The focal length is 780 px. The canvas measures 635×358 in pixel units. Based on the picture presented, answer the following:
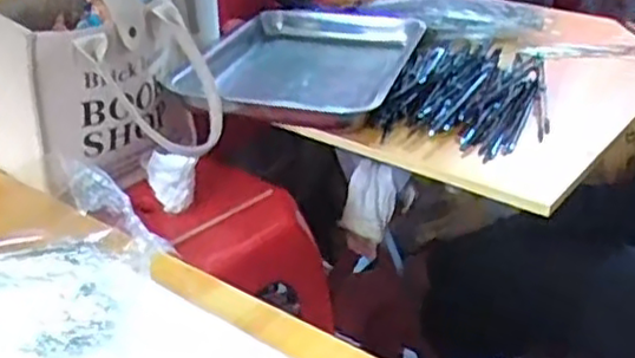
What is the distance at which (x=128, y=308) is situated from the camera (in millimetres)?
667

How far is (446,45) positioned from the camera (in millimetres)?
1033

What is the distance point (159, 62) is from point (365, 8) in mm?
363

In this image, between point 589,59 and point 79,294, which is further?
point 589,59

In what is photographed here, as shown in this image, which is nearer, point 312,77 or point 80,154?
point 80,154

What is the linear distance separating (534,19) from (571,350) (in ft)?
1.51

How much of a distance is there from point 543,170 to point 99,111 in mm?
483

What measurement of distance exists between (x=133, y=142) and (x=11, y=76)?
0.15 metres

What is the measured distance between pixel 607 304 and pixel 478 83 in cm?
30.1

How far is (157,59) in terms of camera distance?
2.929ft

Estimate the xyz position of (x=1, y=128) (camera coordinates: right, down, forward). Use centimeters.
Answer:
(-35.7, -5.7, 87.7)

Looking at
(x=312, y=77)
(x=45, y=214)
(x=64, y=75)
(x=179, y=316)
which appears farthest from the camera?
(x=312, y=77)

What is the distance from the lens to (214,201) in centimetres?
92.7

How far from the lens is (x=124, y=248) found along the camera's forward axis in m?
0.75

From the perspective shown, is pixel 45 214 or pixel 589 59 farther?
pixel 589 59

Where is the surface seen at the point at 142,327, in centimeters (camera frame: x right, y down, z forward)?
(-14.7, 12.4, 65.0)

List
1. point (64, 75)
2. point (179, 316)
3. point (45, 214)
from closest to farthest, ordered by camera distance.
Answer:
1. point (179, 316)
2. point (64, 75)
3. point (45, 214)

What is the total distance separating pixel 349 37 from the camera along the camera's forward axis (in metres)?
1.11

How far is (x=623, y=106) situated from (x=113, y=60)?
60.2 cm

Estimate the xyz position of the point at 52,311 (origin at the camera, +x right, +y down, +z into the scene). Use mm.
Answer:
(-230, 115, 673)

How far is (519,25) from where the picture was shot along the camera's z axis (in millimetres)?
1084

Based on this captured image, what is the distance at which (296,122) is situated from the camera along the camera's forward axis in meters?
0.87

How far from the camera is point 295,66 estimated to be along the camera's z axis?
1063mm
